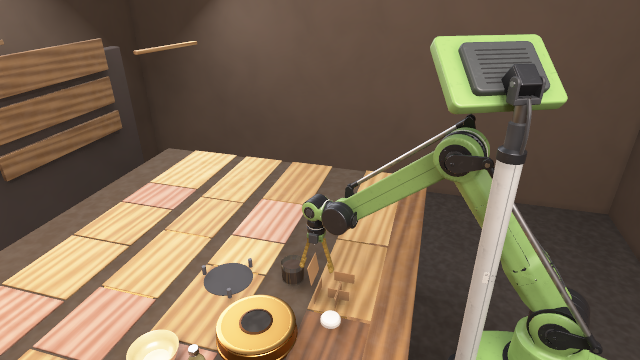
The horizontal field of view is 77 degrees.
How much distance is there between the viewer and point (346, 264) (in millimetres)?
1655

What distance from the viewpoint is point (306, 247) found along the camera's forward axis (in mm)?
1462

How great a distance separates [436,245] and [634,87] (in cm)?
185.3

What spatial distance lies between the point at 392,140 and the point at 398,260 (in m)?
2.117

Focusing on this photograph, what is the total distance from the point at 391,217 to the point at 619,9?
7.658 feet

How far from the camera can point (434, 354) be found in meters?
2.150

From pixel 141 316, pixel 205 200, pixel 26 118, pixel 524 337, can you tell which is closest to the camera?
pixel 524 337

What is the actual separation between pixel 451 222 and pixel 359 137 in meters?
1.114

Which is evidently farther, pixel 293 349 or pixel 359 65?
pixel 359 65

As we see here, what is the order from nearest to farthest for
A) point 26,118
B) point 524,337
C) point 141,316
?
point 524,337
point 141,316
point 26,118

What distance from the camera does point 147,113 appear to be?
4216mm

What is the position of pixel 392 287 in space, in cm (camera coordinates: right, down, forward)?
(27.6, 40.9, 153.2)

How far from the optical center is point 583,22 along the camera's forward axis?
2868 millimetres

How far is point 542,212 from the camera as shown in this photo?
343.5 centimetres

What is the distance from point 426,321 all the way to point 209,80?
291.1 centimetres

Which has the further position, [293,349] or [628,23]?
[628,23]

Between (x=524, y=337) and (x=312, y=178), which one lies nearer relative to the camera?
(x=524, y=337)

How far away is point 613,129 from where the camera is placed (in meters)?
3.112

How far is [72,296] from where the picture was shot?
1.505m

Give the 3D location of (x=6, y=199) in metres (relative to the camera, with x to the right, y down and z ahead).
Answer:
(-1.792, 0.111, 2.300)

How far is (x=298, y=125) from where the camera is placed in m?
3.846

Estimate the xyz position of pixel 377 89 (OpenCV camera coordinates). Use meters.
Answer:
(0.498, -0.784, 3.485)

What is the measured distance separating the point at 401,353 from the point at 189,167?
1752 mm
